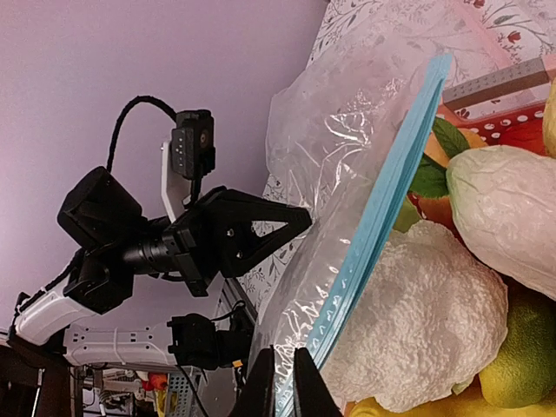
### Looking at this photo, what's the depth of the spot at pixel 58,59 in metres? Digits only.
0.417

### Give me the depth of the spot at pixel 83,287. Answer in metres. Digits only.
0.269

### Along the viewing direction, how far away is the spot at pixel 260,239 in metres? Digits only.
0.257

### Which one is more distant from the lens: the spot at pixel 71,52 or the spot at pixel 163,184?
spot at pixel 71,52

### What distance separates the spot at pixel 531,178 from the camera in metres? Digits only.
0.079

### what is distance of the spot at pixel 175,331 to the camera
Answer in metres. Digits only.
0.432

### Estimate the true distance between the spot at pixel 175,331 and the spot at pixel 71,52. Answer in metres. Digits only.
0.557

